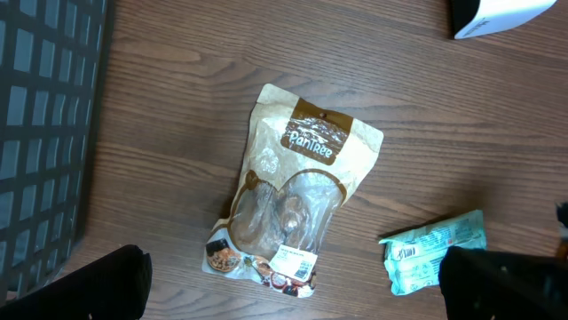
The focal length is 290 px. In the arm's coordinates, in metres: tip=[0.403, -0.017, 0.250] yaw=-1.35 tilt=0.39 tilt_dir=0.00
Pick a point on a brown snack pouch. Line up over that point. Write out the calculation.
Brown snack pouch: pixel (312, 147)
Spot straight below the gripper: (265, 174)
Error right in the image ~ 0.054 m
Error up in the image ~ 0.031 m
Image right, in the arm's axes = (cos(yaw), sin(yaw)) = (cos(-1.35), sin(-1.35)) = (0.219, -0.976)
Image up, in the arm's axes = (-sin(yaw), cos(yaw)) = (0.976, 0.219)
Move = error right * image right + error up * image up = 0.054 * (0.219, -0.976) + 0.031 * (0.976, 0.219) = (0.042, -0.046) m
New position = tip + move = (0.403, -0.017) + (0.042, -0.046) = (0.445, -0.063) m
Distance to move = sqrt(0.042**2 + (-0.046)**2) = 0.062 m
Lined up before moving (within 0.02 m)? 0.062 >= 0.02, so no
